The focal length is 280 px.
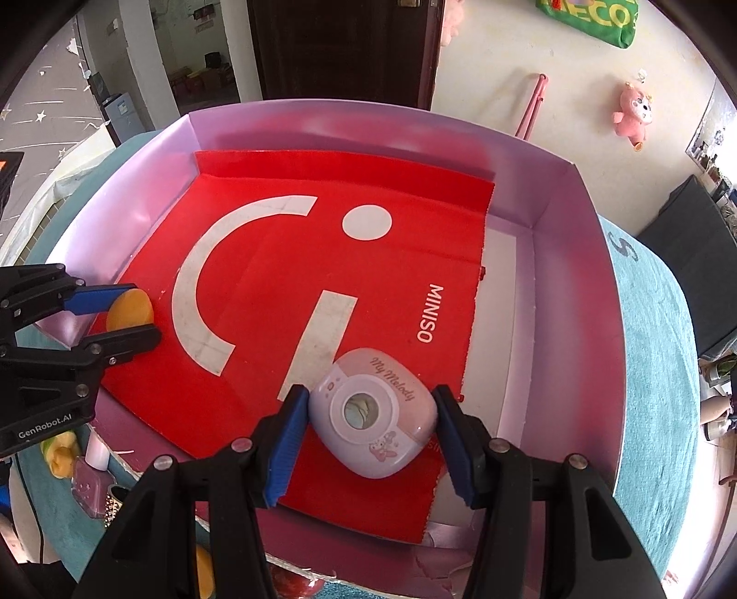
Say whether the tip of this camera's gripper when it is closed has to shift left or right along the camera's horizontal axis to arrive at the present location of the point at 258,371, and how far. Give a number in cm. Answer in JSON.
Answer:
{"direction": "left", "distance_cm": 5.8}

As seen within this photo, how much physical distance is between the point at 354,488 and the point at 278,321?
0.310 feet

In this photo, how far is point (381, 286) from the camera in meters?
0.16

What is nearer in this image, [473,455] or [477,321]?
[473,455]

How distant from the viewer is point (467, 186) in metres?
0.17

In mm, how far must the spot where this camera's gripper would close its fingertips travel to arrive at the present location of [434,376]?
32

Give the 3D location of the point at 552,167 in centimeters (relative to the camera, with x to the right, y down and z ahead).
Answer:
(11.6, -9.7, 13.2)

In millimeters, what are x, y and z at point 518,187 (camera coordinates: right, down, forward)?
(101, -90, 157)

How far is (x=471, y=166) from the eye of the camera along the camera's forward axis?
158 millimetres

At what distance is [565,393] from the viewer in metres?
0.10

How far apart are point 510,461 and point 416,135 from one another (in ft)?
0.59

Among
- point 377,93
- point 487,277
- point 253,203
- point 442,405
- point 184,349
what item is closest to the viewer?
point 442,405

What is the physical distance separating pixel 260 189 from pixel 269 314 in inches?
4.54

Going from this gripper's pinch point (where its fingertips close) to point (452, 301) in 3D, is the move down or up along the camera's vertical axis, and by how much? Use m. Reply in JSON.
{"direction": "up", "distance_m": 0.047}

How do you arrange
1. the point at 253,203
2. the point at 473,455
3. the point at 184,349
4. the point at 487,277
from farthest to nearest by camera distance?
the point at 253,203 > the point at 487,277 > the point at 184,349 > the point at 473,455

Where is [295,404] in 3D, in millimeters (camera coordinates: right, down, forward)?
(-27, 31, 98)

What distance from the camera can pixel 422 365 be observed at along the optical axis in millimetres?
137

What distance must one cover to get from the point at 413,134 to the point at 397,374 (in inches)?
5.85

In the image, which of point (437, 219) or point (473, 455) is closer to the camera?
point (473, 455)

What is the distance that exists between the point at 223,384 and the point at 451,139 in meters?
0.20

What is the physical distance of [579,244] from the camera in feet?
0.37

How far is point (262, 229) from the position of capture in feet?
0.59

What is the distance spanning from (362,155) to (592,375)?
184 millimetres

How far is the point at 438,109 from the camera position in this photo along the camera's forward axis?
2.839ft

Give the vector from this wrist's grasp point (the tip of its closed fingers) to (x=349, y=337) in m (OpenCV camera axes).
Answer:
(-0.011, -0.028, 0.015)

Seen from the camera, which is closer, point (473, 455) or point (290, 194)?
point (473, 455)

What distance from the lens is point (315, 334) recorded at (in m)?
0.15
